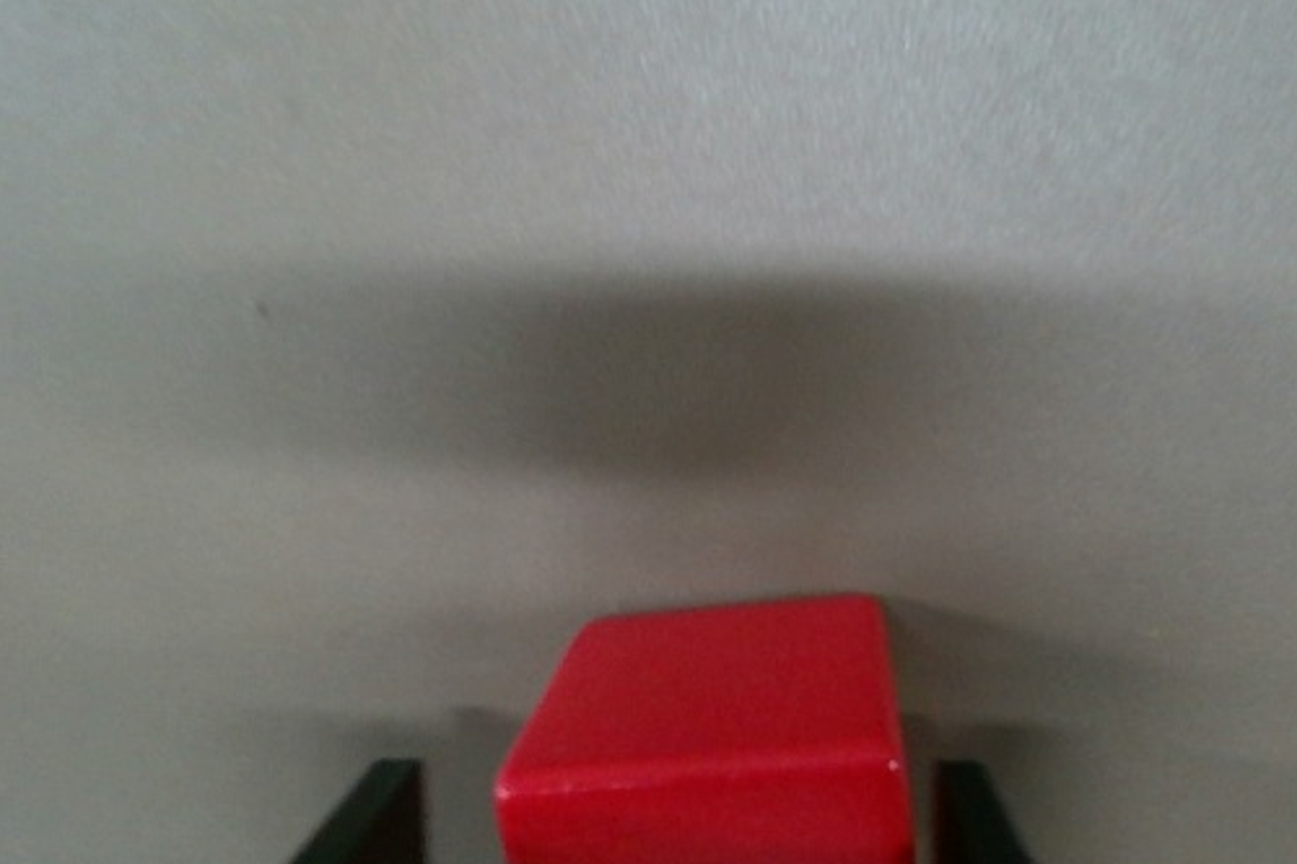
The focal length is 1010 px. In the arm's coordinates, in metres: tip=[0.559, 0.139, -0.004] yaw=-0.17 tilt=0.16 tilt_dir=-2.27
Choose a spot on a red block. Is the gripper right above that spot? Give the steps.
Red block: at (709, 821)
Spot straight below the gripper: (679, 796)
Error right in the image ≈ 0.010 m
Error up in the image ≈ 0.025 m (as if seen from straight overhead; perspective puts the point's pixel below the landing spot)
Image right, in the arm's axes = (cos(yaw), sin(yaw)) = (cos(-0.17), sin(-0.17)) = (0.986, -0.169)
Image up, in the arm's axes = (-sin(yaw), cos(yaw)) = (0.169, 0.986)
Move = error right × image right + error up × image up = 0.010 × (0.986, -0.169) + 0.025 × (0.169, 0.986) = (0.014, 0.023) m
Target = tip + move = (0.559, 0.139) + (0.014, 0.023) = (0.573, 0.162) m
Distance to move = √(0.014² + 0.023²) = 0.027 m
Lined up (within 0.02 m)? 0.027 ≥ 0.02, so no
